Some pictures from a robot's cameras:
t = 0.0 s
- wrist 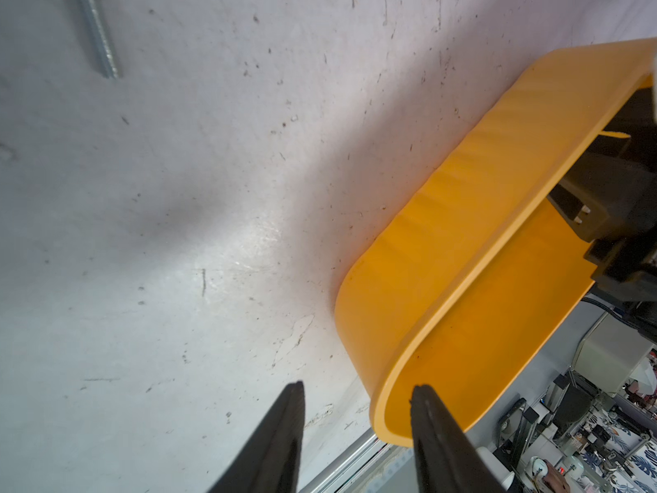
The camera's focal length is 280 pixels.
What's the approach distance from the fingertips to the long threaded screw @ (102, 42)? 0.026 meters
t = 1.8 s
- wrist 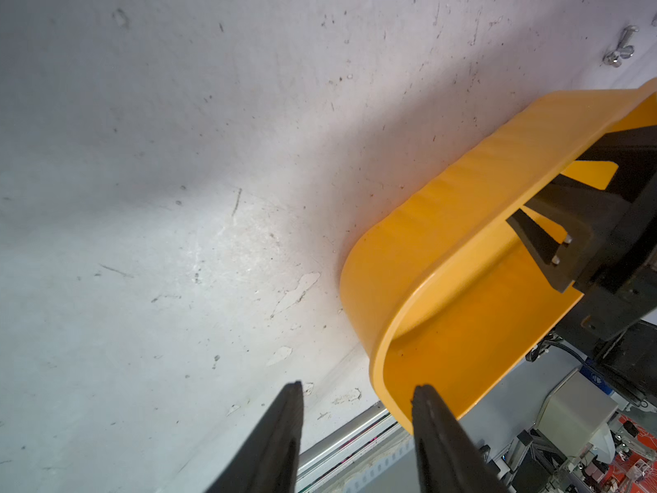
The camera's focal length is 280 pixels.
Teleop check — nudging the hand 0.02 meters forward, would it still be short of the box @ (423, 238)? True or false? True
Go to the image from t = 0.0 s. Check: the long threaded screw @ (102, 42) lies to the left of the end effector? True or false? True
